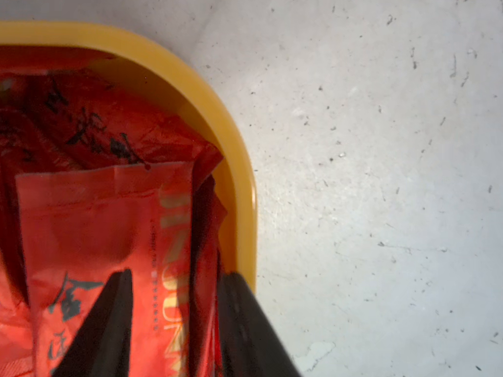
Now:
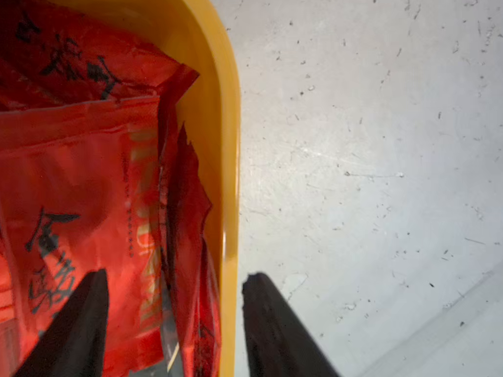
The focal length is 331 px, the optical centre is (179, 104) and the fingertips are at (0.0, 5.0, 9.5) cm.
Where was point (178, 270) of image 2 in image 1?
[202, 349]
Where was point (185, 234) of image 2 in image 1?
[207, 306]
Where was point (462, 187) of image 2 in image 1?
out of view
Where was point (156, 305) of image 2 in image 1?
out of view
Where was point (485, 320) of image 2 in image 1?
out of view
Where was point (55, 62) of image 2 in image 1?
[80, 134]
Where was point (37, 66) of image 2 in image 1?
[64, 135]
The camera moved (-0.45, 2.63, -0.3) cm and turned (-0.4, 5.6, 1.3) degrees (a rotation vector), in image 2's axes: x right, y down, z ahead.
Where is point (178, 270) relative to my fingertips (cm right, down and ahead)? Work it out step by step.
Match in image 1: (202, 349)
Lens distortion: small
Without the rotation = (202, 349) rotated by (0.4, -5.6, -1.3) degrees = (175, 345)
Disparity in y = 345 − 270 = 75 px
Pixels from centre = 345 − 104 = 241 px
Depth = (focal length × move down − pixels from centre × move ahead) ÷ disparity = (331 × 2.63 − 241 × (-0.3)) ÷ 75 = (870.53 − (-72.3)) ÷ 75 = 942.83 ÷ 75 = 12.6 cm
Right of the camera ≈ -0.1 cm
Down from the camera ≈ 5.9 cm
From the fingertips = (right, down, depth) − fingertips = (-0.1, 5.9, 12.6) − (0.0, 5.0, 9.5) = (-0.1, 0.9, 3.1) cm
If I closed now, would that point be between the fingertips? no
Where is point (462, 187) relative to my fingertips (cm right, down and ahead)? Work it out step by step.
Match in image 1: out of view, so can't triangulate
Depth by eye ≈ 17.4 cm
Right of the camera ≈ 14.9 cm
Down from the camera ≈ 4.1 cm
From the fingertips = (right, down, depth) − fingertips = (14.9, 4.1, 17.4) − (0.0, 5.0, 9.5) = (14.9, -0.9, 7.9) cm
If I closed now, would that point be between the fingertips? no
